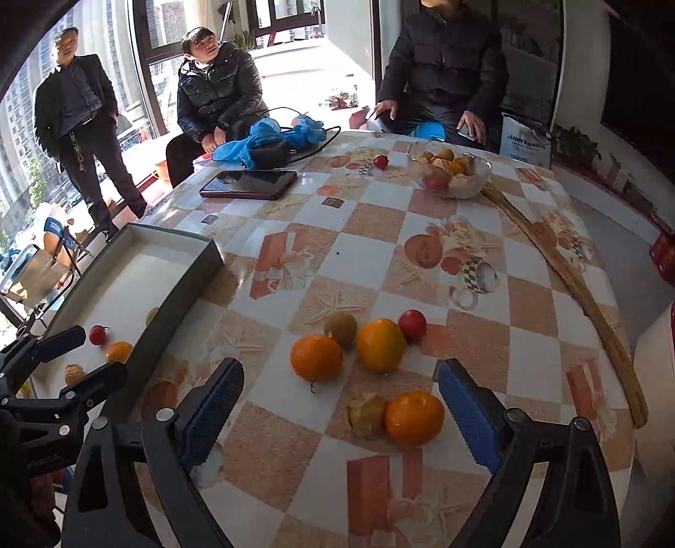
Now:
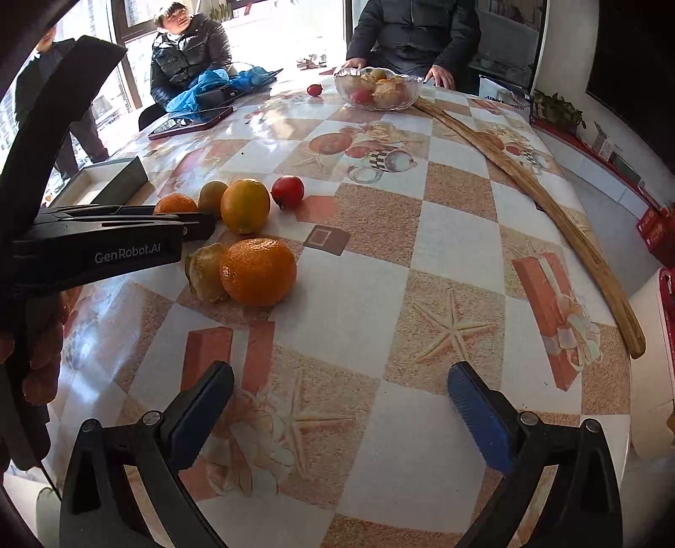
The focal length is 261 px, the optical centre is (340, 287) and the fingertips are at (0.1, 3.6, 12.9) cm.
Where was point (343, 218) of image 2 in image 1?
[457, 352]
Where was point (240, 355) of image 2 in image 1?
[398, 475]
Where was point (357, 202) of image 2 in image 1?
[465, 332]
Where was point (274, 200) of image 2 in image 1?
[404, 336]
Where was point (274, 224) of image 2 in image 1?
[402, 358]
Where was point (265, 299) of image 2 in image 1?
[424, 439]
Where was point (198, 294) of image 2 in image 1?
[358, 432]
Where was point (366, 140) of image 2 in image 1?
[454, 247]
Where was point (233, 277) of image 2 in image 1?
[402, 427]
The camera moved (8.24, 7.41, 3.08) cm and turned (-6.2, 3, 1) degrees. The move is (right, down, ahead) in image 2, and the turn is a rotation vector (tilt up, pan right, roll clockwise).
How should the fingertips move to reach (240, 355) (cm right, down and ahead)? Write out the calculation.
Same point in image 1: (398, 475)
Lens distortion: too large to triangulate
Estimated depth ≈ 11.9 cm
Right of the camera ≈ -4.9 cm
Down from the camera ≈ 3.4 cm
Offset = (right, down, depth) - fingertips = (-4.9, 3.4, 11.9) - (0.1, 3.6, 12.9) = (-5.0, -0.2, -1.0) cm
If I closed now, would that point be between the fingertips? no
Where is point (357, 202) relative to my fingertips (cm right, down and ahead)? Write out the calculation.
Same point in image 1: (465, 332)
Lens distortion: too large to triangulate
Estimated depth ≈ 17.6 cm
Right of the camera ≈ 1.2 cm
Down from the camera ≈ -6.0 cm
Offset = (right, down, depth) - fingertips = (1.2, -6.0, 17.6) - (0.1, 3.6, 12.9) = (1.1, -9.6, 4.7) cm
If I closed now, would that point be between the fingertips? no
